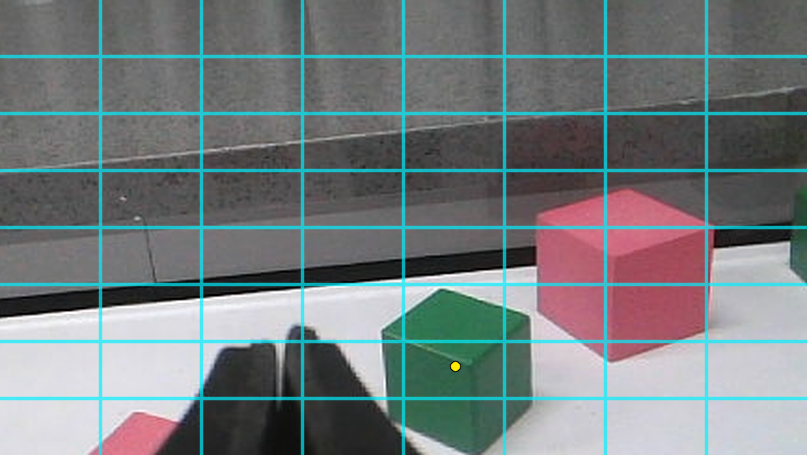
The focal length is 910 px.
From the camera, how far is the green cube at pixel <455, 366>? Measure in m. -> 0.392
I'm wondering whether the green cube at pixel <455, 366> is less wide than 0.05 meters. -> No.
